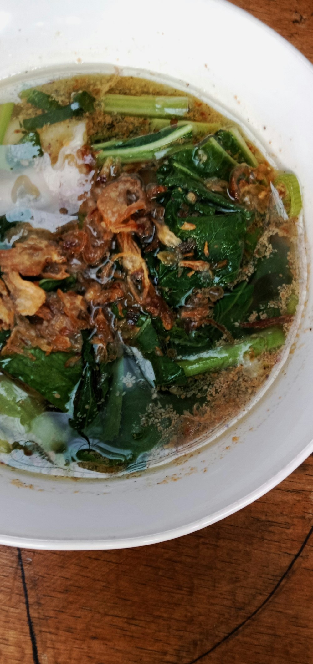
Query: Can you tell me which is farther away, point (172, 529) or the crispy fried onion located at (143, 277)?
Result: the crispy fried onion located at (143, 277)
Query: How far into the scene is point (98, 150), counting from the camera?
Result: about 15.5 centimetres
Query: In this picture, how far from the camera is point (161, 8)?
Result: about 14.2 centimetres
